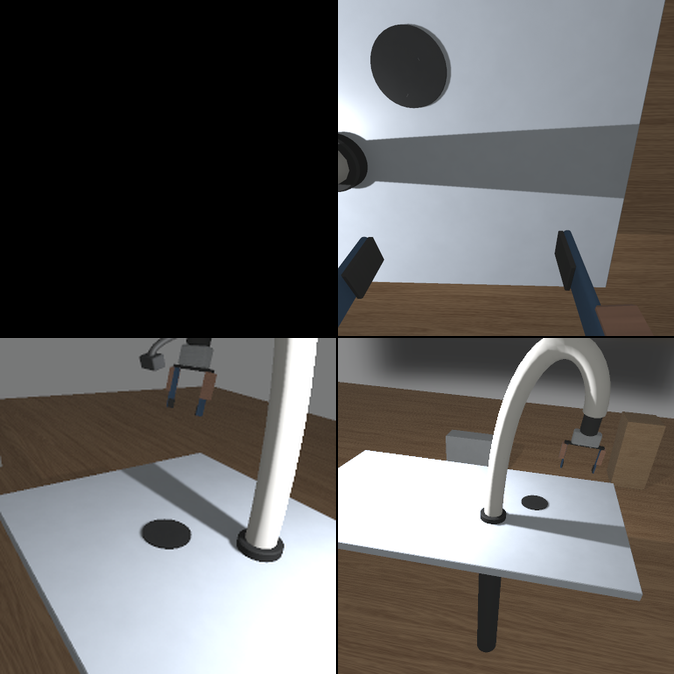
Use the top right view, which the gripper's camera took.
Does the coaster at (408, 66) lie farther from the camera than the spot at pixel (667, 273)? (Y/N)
N.
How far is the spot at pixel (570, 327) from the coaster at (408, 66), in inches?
The distance from the spot at pixel (570, 327) to the coaster at (408, 66) is 72.5 inches.
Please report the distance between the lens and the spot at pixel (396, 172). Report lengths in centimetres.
In camera coordinates, the spot at pixel (396, 172) has a depth of 31.5 centimetres.
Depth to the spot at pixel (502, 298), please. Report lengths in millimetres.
Measured from the camera, the spot at pixel (502, 298) is 1365 millimetres away.
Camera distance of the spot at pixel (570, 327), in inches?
The estimated depth of the spot at pixel (570, 327) from the camera is 56.4 inches.
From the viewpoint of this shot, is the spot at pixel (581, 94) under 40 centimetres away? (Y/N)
Y.
